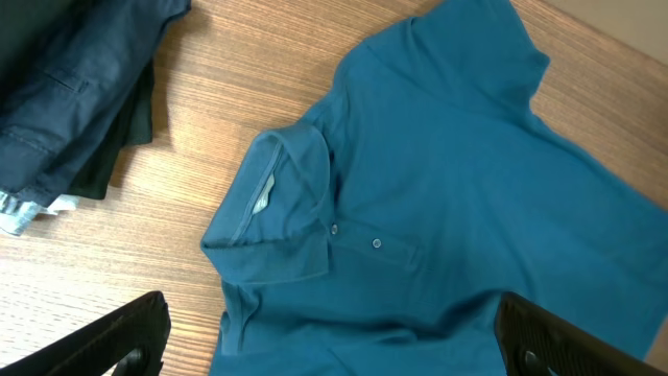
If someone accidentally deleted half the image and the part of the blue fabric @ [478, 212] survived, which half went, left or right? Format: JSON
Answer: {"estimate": "left"}
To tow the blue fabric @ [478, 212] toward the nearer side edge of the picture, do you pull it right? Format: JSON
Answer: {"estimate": "yes"}
